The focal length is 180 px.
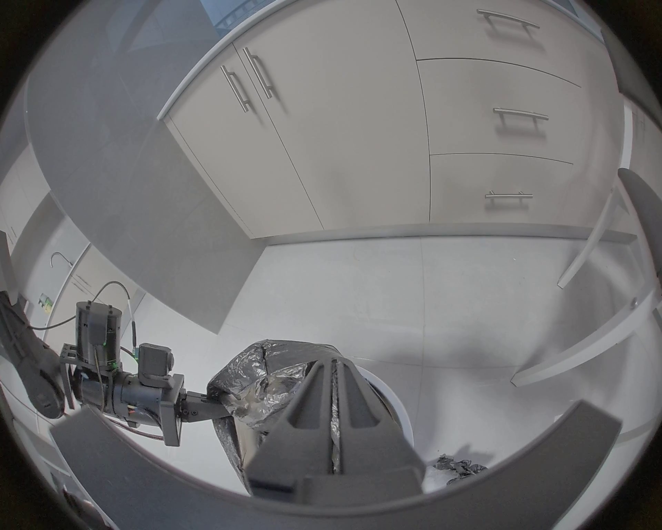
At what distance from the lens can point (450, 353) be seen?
1.235 feet

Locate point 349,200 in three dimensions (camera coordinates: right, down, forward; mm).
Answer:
(58, -207, 546)

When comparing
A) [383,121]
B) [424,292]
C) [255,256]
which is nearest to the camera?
[383,121]

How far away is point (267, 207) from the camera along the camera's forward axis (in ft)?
2.15

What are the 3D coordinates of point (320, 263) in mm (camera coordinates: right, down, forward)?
(-43, -8, 735)

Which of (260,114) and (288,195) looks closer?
(260,114)

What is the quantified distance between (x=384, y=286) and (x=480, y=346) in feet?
1.10

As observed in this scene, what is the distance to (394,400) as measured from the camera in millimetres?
180

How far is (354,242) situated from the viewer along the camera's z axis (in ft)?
2.45

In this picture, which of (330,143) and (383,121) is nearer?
(383,121)

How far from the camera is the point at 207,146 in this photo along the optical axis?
1.545 feet

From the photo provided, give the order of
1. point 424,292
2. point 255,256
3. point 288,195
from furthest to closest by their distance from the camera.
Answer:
point 255,256, point 288,195, point 424,292

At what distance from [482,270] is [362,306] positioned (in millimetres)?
413

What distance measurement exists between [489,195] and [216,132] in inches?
32.95

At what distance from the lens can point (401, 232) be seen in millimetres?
663

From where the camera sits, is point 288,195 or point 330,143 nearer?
point 330,143

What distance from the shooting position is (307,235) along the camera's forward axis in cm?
81.8

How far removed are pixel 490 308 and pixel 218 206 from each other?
105.7cm

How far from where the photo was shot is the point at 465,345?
373mm

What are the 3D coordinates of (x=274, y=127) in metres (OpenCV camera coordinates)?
(-0.154, -0.379, 0.404)

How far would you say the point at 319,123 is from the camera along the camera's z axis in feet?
1.23

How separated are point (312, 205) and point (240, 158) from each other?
29.9 centimetres

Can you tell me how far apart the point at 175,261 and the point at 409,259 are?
0.84 metres
